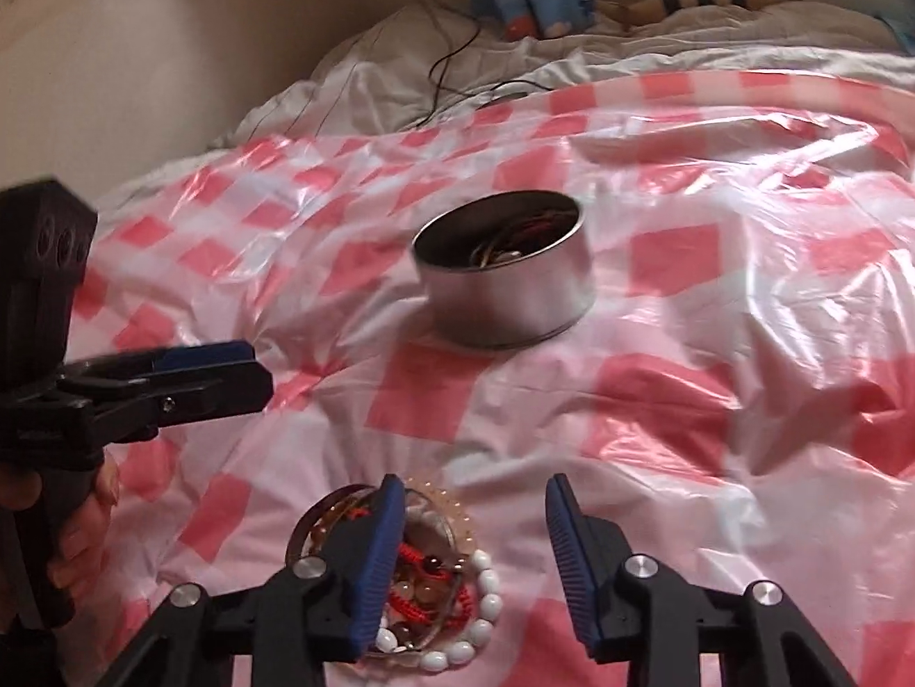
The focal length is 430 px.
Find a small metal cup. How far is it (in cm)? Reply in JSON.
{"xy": [525, 300], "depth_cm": 20.4}
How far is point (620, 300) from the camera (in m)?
0.219
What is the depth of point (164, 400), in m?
0.110
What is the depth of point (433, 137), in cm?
51.8
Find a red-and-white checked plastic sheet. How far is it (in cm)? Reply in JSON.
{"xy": [791, 385], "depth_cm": 13.3}
